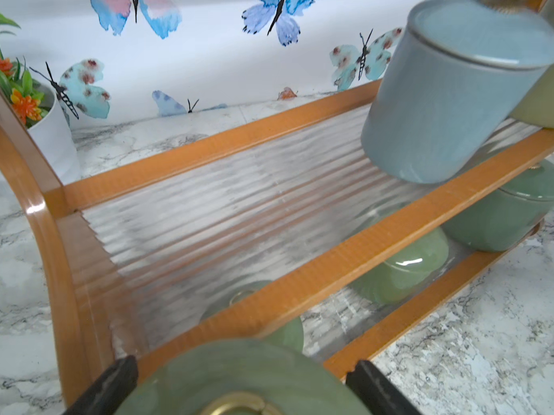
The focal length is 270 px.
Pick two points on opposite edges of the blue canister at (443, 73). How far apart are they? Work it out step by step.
Physical size ~ 7.4 cm
Opposite edges: (403, 37), (499, 123)
Size in pixels = sqrt((499 - 403)**2 + (123 - 37)**2) = 129 px
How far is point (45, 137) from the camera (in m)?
0.307
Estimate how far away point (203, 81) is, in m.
0.478
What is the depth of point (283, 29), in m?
0.450
